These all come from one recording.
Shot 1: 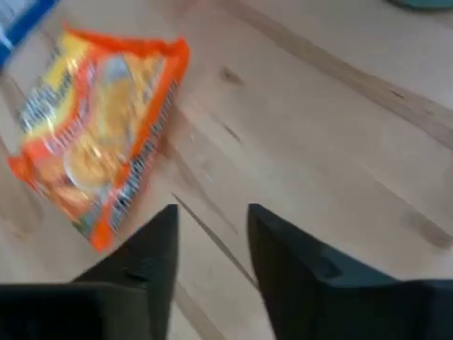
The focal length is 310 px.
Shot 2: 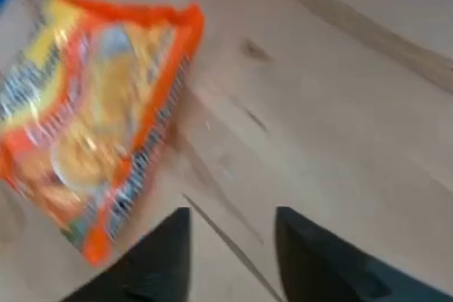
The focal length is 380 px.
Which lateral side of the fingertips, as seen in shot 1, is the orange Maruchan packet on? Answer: left
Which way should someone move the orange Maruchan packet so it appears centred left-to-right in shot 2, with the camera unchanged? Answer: right
